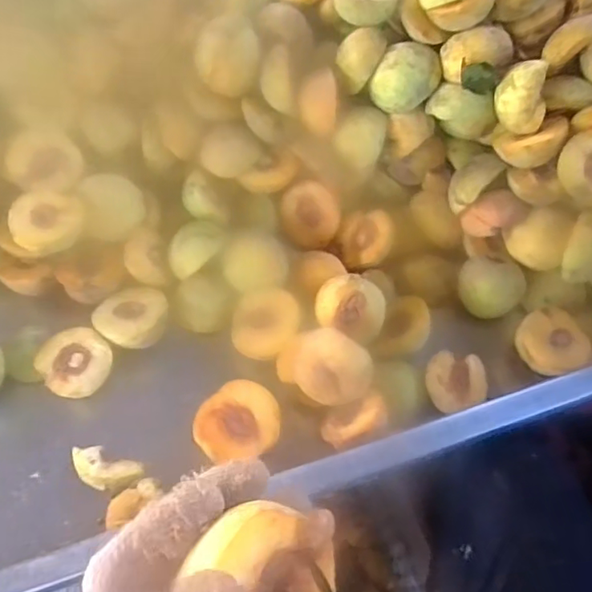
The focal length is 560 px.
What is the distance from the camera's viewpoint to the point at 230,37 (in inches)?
19.25

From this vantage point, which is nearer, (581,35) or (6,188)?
(581,35)

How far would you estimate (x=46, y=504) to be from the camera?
1.436 ft

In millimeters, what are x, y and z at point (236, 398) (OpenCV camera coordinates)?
(-47, 81, 444)

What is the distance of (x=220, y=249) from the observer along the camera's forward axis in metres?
0.52

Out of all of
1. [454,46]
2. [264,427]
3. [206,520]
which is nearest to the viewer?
[206,520]

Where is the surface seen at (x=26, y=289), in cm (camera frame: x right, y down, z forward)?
(-24.1, -0.5, 50.2)

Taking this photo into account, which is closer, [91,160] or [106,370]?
[106,370]

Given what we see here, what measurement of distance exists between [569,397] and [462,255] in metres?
0.16

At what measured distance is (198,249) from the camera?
50.1 cm

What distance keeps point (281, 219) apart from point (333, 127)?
104 mm

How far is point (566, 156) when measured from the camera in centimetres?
47.6

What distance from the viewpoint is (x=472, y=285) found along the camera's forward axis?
1.676 feet

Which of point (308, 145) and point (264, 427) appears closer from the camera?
point (264, 427)

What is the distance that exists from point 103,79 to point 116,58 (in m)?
0.02

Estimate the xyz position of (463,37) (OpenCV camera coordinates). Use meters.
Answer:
(0.144, -0.223, 0.485)

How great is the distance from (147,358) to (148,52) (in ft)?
0.93

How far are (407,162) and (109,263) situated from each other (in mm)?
291

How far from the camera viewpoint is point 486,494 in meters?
0.41

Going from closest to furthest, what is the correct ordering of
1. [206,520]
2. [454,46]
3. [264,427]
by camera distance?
[206,520] → [264,427] → [454,46]

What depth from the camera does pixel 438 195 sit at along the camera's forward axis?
1.749ft

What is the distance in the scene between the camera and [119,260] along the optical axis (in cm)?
50.8

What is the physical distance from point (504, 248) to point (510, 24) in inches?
7.78
